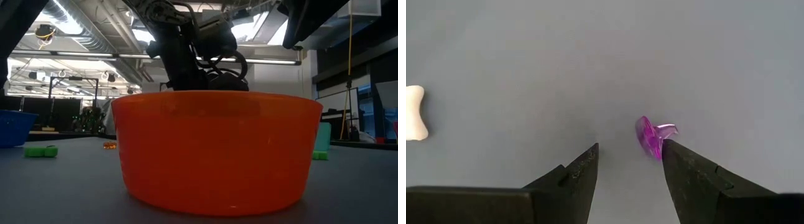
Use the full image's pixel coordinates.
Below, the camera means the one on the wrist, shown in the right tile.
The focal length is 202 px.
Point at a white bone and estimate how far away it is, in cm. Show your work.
Position in the image: (415, 121)
Edges: (417, 85), (417, 140)
Size in the image = 140 − 85 = 55 px
Physical size ≈ 2.6 cm
Distance from the camera = focal length × physical size / size in the image = 202 × 2.6 / 55 = 9.5 cm
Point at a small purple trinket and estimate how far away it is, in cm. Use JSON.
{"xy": [653, 136], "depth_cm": 11.2}
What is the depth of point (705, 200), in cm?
6.5
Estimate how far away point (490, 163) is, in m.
0.100
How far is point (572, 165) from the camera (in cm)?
7.4
